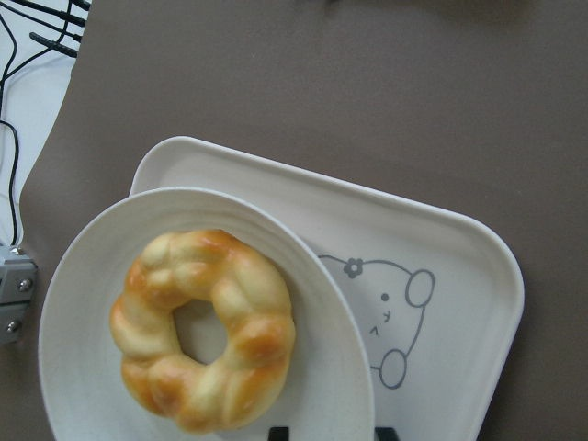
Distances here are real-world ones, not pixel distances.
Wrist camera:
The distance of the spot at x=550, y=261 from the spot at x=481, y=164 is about 51 millimeters.
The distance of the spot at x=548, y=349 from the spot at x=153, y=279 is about 181 millimeters.
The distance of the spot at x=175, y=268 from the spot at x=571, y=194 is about 179 millimeters.
